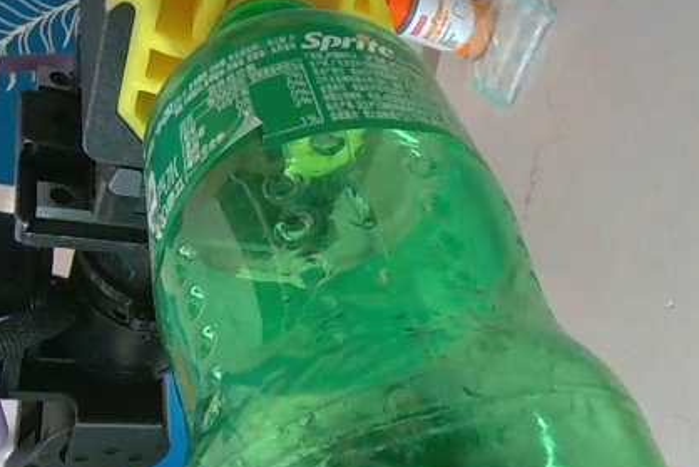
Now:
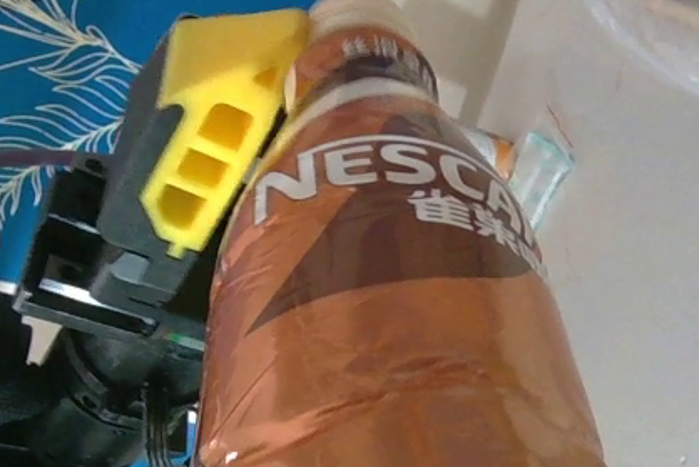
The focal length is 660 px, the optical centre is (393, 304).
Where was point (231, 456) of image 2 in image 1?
moved
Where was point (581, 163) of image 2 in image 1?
[562, 12]
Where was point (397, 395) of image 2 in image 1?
moved
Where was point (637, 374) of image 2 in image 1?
[624, 223]
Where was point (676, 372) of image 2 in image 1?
[663, 215]
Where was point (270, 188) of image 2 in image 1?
moved
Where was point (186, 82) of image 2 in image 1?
moved
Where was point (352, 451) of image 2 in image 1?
moved
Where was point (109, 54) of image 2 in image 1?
out of view
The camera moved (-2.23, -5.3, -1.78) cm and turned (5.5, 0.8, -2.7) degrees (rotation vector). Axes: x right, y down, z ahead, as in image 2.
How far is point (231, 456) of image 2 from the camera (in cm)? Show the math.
Match in image 1: it moved, so can't triangulate
Estimated depth ~ 7.8 cm
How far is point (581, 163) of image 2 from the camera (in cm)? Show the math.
Match in image 1: (562, 12)
Lens distortion: small
Corrected for the turn = (562, 12) rotated by (-5.5, -0.8, 2.7) degrees = (558, 93)
Shift in y = 93 - 163 = -70 px
Pixels from centre = 93 - 304 = -211 px
Depth = (focal length * move down - pixels from centre * move ahead) / shift = (660 * (-5.3) - (-211) * (-1.78)) / (-70) = (-3498 - 375.58) / (-70) = -3873.58 / (-70) = 55.3 cm
